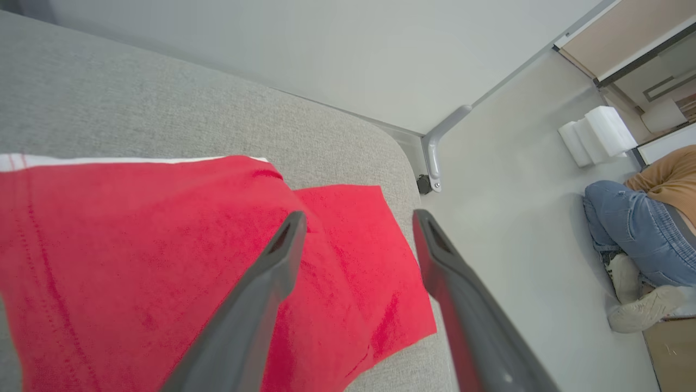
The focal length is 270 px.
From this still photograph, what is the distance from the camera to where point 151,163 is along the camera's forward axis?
193 mm

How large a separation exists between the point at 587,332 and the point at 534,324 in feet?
1.338

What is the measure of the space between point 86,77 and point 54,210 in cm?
11.3

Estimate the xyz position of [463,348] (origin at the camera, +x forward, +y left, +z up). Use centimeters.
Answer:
(6.2, -2.8, -3.6)

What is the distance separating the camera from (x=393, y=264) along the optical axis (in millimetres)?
247

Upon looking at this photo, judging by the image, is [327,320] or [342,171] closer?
[327,320]

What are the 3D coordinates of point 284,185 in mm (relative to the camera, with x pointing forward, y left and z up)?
(226, 52, 8)

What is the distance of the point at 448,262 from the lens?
78 millimetres

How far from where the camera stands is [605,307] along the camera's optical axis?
51.01 inches

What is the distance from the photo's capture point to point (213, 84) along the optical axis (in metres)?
0.254

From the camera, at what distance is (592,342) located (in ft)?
3.744

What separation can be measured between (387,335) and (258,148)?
0.200m

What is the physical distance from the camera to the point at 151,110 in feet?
0.697

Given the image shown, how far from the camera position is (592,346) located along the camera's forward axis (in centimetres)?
113.3

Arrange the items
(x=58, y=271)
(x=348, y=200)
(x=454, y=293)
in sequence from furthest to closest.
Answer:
(x=348, y=200)
(x=58, y=271)
(x=454, y=293)

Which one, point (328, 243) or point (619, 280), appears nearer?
point (328, 243)

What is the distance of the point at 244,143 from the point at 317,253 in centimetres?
12.2

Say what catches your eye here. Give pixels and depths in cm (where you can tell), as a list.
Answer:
- garment (136,256): 15.2 cm
- metal bracket (432,158)
